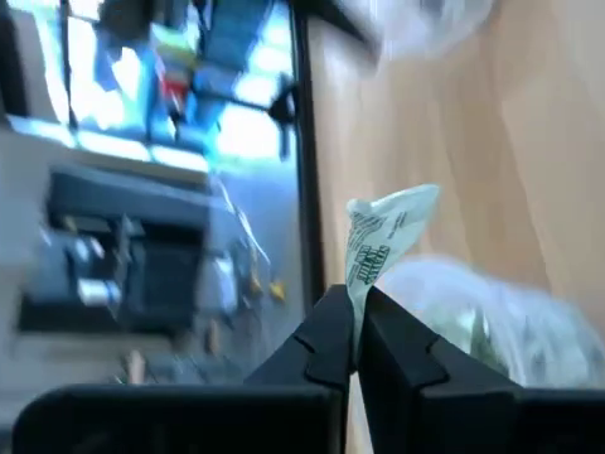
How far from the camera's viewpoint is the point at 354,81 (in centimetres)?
44.0

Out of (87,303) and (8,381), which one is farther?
(8,381)

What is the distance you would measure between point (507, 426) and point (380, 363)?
0.04 meters

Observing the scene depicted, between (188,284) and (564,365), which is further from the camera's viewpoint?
(188,284)

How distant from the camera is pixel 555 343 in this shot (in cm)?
17.2

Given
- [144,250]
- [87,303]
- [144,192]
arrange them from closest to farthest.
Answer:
1. [87,303]
2. [144,250]
3. [144,192]

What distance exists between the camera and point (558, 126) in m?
0.22

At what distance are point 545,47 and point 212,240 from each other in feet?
13.64

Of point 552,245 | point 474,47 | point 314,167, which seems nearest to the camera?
point 552,245

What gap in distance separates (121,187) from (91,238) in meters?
1.19

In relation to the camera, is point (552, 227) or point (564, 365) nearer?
point (564, 365)

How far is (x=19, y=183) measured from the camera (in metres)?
4.00

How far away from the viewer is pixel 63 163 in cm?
421.3

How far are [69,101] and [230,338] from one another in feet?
8.89

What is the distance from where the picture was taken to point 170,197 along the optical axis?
4.30 meters

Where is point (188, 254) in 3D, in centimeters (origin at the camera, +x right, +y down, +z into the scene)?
(-101.7, 24.3, 364.8)

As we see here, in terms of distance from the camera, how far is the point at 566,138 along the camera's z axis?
8.31 inches

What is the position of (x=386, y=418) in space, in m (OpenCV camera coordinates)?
(0.016, 0.036, 0.076)

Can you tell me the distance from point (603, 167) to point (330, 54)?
0.38 m

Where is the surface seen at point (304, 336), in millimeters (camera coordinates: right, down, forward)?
(0, 20, 73)

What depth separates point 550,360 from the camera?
165 millimetres

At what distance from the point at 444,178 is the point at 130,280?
10.164ft

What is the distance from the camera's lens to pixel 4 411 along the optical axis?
11.477 feet
